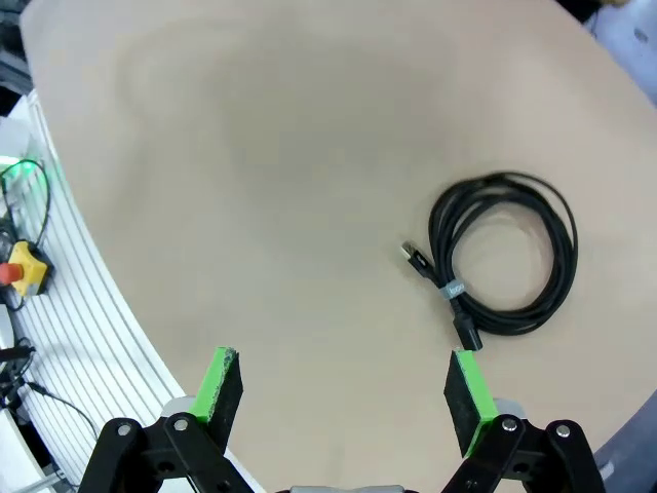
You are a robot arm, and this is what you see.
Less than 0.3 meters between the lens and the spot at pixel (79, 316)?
No.

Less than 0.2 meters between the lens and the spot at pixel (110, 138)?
No.

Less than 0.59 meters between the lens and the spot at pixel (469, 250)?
Yes.

